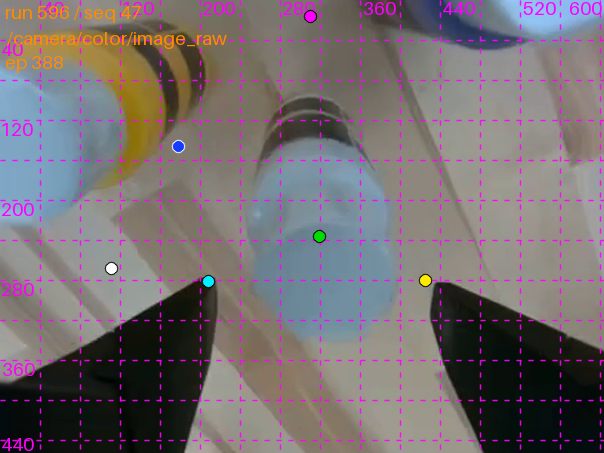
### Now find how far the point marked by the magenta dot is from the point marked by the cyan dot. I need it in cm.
9.9 cm

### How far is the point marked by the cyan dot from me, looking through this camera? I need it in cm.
10.6 cm

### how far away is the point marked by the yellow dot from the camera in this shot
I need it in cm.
19.8 cm

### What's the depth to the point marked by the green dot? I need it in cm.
7.6 cm

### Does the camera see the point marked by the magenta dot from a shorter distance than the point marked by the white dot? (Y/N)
Y

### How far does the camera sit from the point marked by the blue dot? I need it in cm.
16.9 cm

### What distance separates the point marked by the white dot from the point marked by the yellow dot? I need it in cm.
14.3 cm

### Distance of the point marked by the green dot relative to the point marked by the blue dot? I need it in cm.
11.2 cm

